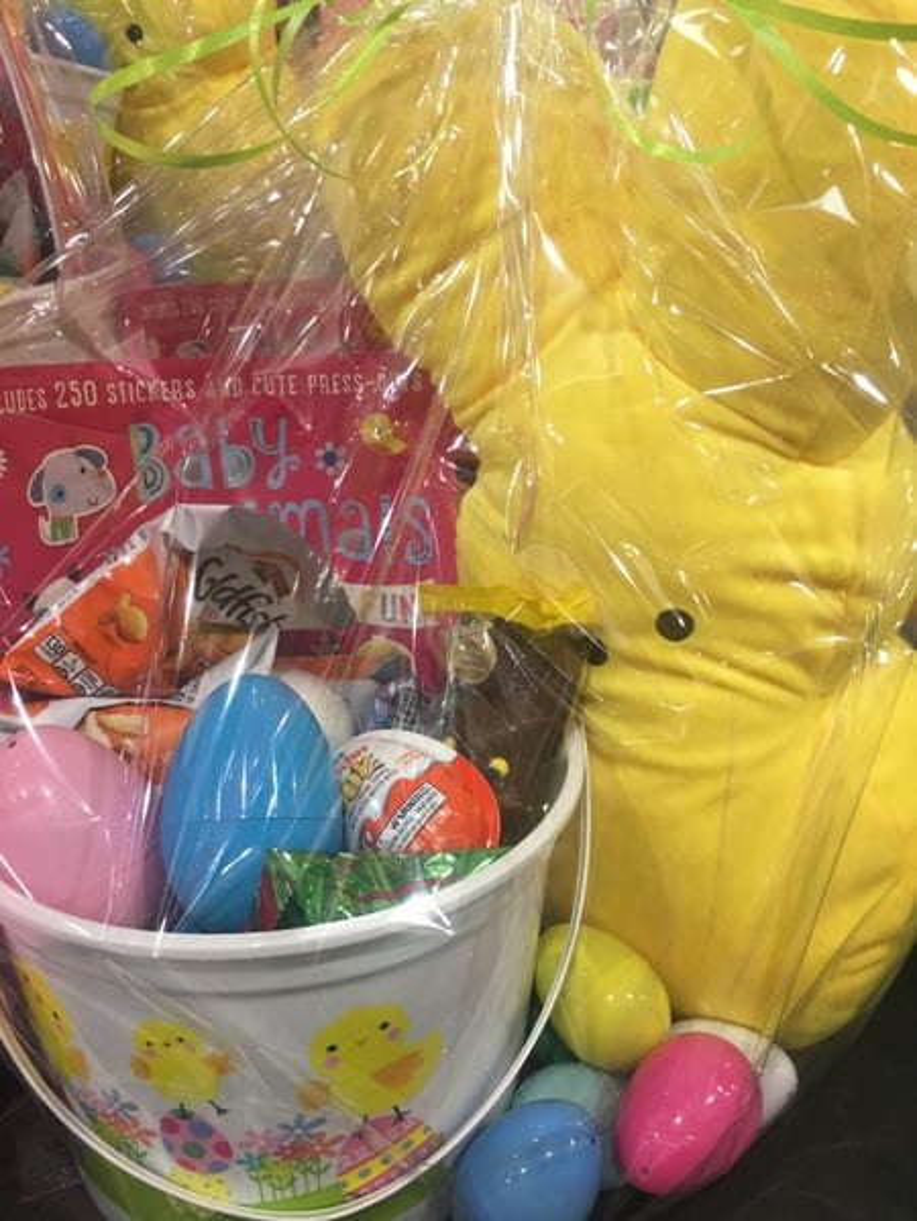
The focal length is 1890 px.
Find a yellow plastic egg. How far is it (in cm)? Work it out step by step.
Pixel: (604, 997)
Opposite edges: (553, 926), (642, 1056)
Span in the image = sqrt((642 - 553)**2 + (1056 - 926)**2) = 158 px
Physical span ~ 5.4 cm
Depth = focal length * physical span / span in the image = 1890 * 5.4 / 158 = 64.6 cm
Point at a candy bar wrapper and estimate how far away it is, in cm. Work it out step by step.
Pixel: (355, 883)
Opposite edges: (259, 899), (502, 855)
Span in the image = sqrt((502 - 259)**2 + (899 - 855)**2) = 247 px
Physical span ~ 7.5 cm
Depth = focal length * physical span / span in the image = 1890 * 7.5 / 247 = 57.4 cm
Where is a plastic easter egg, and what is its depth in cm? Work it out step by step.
Pixel: (245, 798)
Opposite edges: (198, 928), (284, 683)
Span in the image = sqrt((284 - 198)**2 + (928 - 683)**2) = 260 px
Physical span ~ 8.1 cm
Depth = focal length * physical span / span in the image = 1890 * 8.1 / 260 = 58.9 cm
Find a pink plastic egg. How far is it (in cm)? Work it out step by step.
Pixel: (687, 1113)
Opposite edges: (640, 1189), (732, 1044)
Span in the image = sqrt((732 - 640)**2 + (1189 - 1044)**2) = 172 px
Physical span ~ 5.7 cm
Depth = focal length * physical span / span in the image = 1890 * 5.7 / 172 = 62.6 cm
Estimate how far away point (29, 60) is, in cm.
77.8
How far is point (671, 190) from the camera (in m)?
0.598
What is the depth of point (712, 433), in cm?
61.5
